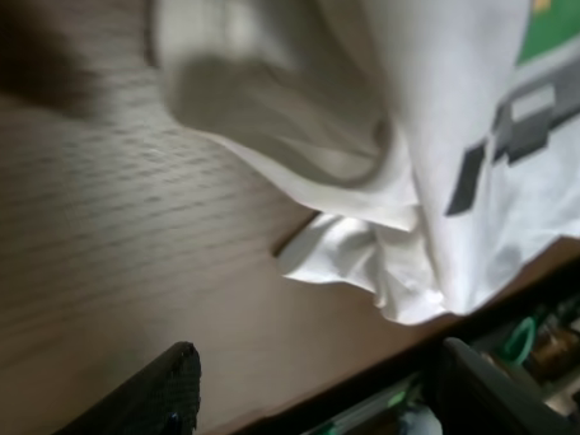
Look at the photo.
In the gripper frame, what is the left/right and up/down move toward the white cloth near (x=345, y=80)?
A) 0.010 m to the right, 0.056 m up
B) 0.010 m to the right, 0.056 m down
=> A)
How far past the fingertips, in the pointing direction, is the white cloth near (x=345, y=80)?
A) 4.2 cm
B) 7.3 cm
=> A)
